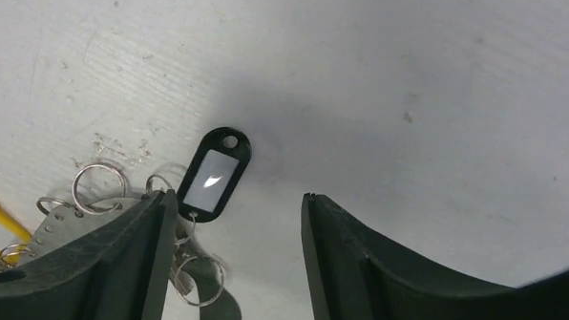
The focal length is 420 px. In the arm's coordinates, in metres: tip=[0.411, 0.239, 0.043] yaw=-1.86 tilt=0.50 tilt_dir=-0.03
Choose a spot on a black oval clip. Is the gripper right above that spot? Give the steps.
Black oval clip: at (213, 175)
Where the gripper would land: (248, 162)
Offset right in the picture ≈ -0.016 m
Offset up in the picture ≈ -0.008 m
Picture right, in the arm's axes = (cos(yaw), sin(yaw)) = (cos(-1.86), sin(-1.86)) = (-0.285, -0.958)
Picture up, in the arm's axes = (-sin(yaw), cos(yaw)) = (0.958, -0.285)
Move = offset right × picture right + offset up × picture up = -0.016 × (-0.285, -0.958) + (-0.008) × (0.958, -0.285) = (-0.003, 0.018) m
Goal = tip + move = (0.411, 0.239) + (-0.003, 0.018) = (0.408, 0.257) m
Length of the move = √((-0.003)² + 0.018²) = 0.018 m
Lined up (within 0.02 m)? 0.018 < 0.02, so yes
